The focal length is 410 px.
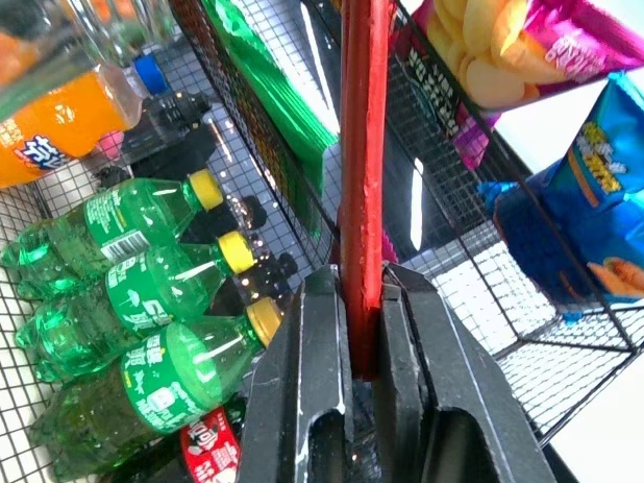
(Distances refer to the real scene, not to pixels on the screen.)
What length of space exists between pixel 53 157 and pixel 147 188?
3.24 inches

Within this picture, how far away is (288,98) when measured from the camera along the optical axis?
19.3cm

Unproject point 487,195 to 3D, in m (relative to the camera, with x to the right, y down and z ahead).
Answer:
(0.144, -0.040, 0.360)

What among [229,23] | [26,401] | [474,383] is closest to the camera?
[474,383]

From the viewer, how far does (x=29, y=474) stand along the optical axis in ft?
0.720

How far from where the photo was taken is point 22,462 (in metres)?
0.218

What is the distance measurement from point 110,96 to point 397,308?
1.029 ft

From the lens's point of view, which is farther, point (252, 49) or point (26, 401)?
point (26, 401)

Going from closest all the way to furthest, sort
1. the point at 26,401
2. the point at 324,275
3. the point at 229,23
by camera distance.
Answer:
the point at 324,275
the point at 229,23
the point at 26,401

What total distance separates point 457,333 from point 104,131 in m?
0.330

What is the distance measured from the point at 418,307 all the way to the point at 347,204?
2.3cm

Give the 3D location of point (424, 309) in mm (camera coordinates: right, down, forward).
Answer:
(18, 12, 74)

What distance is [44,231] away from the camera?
279 mm

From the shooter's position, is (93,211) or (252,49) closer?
(252,49)

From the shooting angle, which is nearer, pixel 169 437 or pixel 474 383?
pixel 474 383

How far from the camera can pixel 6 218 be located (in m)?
0.307

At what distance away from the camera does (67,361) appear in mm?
256

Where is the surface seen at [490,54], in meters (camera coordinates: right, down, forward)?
(0.096, -0.106, 0.233)

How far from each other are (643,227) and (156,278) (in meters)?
0.273

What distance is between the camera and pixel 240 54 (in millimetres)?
200

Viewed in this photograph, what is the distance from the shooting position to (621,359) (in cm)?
24.4

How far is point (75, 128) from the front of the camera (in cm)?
29.8

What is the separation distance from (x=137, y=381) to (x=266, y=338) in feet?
0.252
